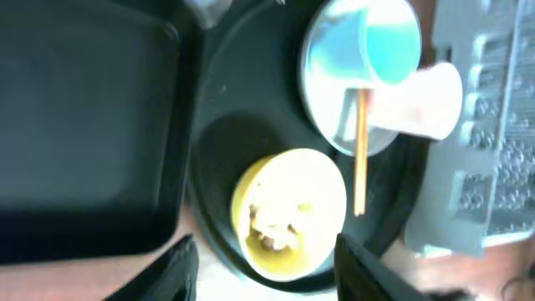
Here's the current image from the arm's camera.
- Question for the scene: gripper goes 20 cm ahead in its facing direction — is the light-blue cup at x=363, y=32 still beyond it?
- No
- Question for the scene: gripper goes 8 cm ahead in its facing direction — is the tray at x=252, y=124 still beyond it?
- Yes
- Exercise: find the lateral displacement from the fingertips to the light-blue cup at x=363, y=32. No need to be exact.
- Maybe 8 cm to the right.
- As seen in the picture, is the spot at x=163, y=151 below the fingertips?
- No.
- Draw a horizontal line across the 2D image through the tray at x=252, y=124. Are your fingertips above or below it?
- In the 2D image, the fingertips are below the tray at x=252, y=124.
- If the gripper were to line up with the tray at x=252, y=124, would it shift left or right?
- For the tray at x=252, y=124, it's left.
